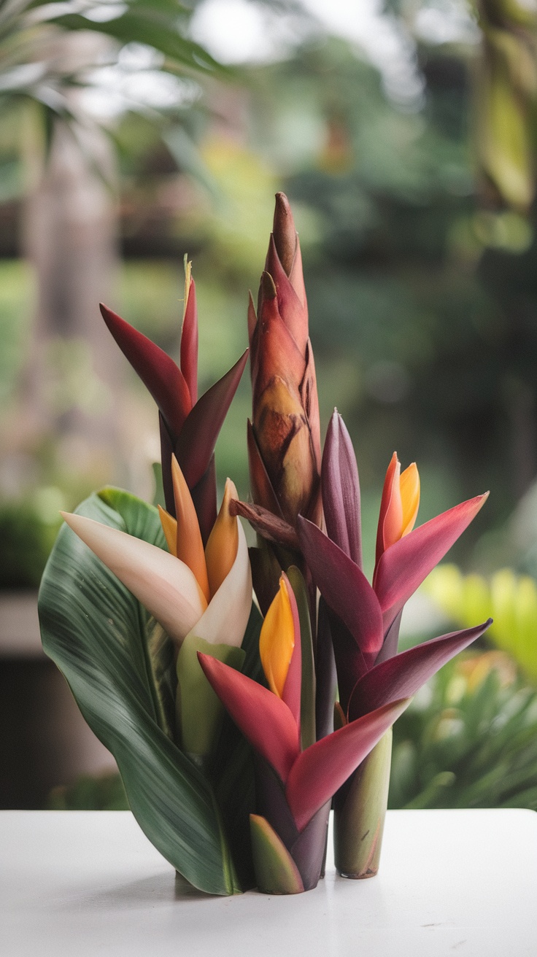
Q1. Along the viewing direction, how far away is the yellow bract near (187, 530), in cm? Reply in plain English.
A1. The yellow bract near (187, 530) lies at roughly 85.1 centimetres from the camera.

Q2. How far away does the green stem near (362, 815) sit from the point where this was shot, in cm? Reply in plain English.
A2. The z-distance from the camera to the green stem near (362, 815) is 85.4 centimetres.

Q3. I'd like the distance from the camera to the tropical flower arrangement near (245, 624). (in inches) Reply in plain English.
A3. Along the camera's viewing axis, the tropical flower arrangement near (245, 624) is 33.9 inches out.

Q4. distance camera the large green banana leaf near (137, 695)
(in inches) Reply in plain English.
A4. The range from the camera to the large green banana leaf near (137, 695) is 34.1 inches.

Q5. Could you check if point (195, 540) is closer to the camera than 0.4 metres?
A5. No

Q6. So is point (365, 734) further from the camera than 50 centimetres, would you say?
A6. Yes

